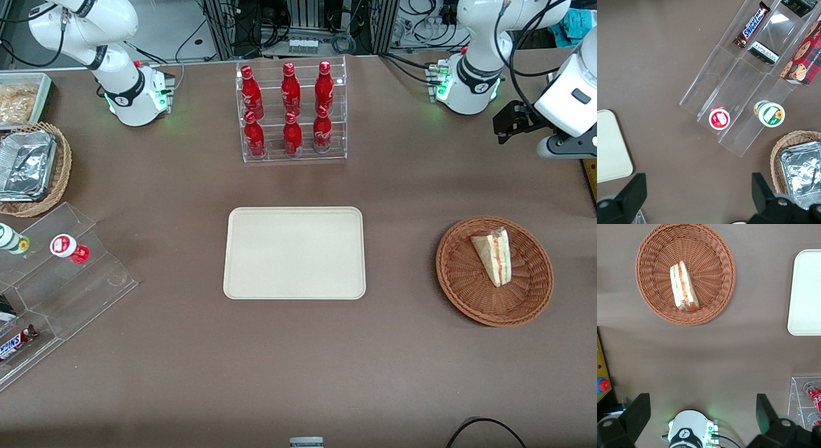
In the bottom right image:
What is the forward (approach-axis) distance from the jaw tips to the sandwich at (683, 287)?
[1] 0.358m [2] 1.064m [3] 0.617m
1

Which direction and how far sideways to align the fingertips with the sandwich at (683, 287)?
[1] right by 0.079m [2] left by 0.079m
2

